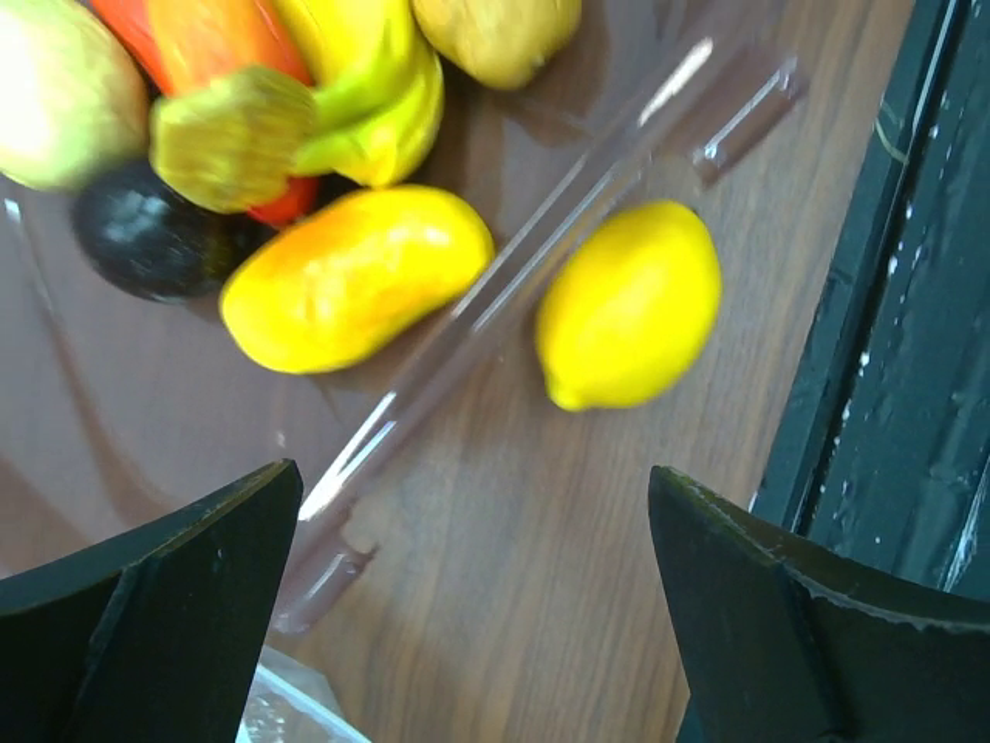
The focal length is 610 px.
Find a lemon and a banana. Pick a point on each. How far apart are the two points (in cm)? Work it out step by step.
Lemon: pixel (627, 313), depth ≈ 21.0 cm
Banana: pixel (376, 150), depth ≈ 22.2 cm
Gap across the image ≈ 10.9 cm
Depth gap = 22.2 - 21.0 = 1.2 cm
Straight-line distance = √(gap across the image² + depth gap²) = √(10.9² + 1.2²) = 11.0 cm
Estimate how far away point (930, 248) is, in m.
0.254
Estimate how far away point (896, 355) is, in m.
0.260
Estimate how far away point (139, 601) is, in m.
0.082
